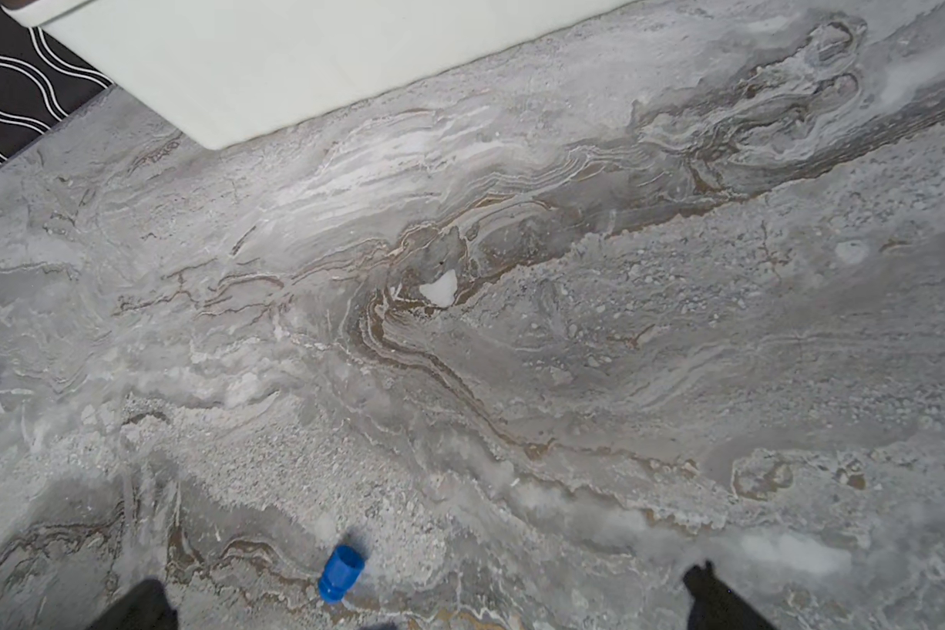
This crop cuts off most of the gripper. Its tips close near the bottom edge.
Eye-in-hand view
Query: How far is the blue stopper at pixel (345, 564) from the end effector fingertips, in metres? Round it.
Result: 0.16 metres.
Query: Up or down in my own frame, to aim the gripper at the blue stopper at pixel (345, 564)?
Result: Down.
